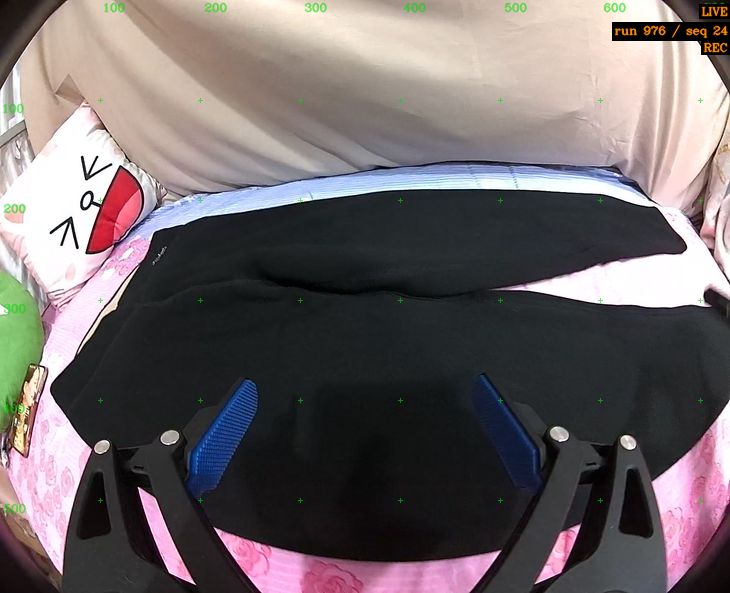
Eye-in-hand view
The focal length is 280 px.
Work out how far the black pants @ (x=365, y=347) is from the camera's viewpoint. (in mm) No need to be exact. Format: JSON {"answer_mm": 211}
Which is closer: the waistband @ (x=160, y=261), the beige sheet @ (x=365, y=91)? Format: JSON {"answer": "beige sheet"}
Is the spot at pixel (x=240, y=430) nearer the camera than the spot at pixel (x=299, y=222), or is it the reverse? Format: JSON {"answer": "spot at pixel (x=240, y=430)"}
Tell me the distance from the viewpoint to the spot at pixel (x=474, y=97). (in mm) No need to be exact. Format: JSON {"answer_mm": 267}
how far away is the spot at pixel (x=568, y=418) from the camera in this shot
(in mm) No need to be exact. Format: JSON {"answer_mm": 144}
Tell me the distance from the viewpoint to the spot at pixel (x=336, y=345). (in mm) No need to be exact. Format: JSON {"answer_mm": 216}
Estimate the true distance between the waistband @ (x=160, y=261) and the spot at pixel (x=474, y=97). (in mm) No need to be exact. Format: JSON {"answer_mm": 478}
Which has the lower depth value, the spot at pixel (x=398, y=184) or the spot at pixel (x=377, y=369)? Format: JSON {"answer": "spot at pixel (x=377, y=369)"}
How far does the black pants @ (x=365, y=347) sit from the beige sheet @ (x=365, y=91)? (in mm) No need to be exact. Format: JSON {"answer_mm": 299}
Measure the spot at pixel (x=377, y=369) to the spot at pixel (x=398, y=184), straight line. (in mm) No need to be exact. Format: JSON {"answer_mm": 304}
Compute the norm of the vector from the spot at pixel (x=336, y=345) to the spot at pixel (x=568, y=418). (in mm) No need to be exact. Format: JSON {"answer_mm": 185}
